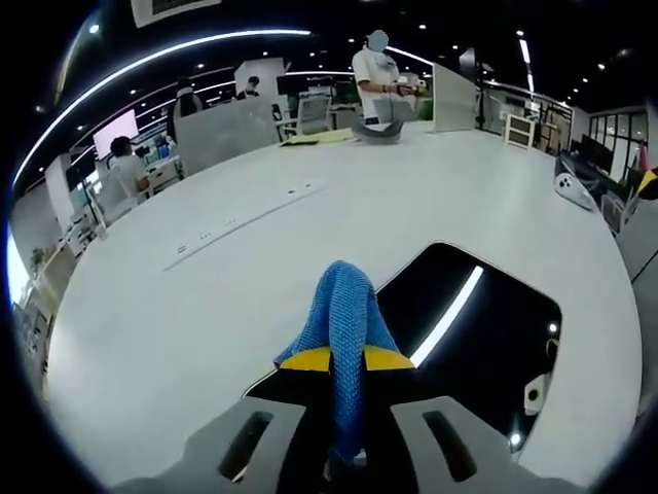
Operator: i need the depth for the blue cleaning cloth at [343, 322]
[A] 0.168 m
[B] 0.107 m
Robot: [B]
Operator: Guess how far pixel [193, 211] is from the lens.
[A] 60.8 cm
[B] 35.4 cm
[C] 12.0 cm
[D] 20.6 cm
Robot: [B]
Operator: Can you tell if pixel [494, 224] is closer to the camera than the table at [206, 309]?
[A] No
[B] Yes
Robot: [A]
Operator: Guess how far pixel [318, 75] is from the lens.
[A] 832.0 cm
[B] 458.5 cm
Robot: [B]
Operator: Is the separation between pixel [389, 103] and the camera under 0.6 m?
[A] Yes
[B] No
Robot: [B]
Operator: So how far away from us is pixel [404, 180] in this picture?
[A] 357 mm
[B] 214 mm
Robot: [A]
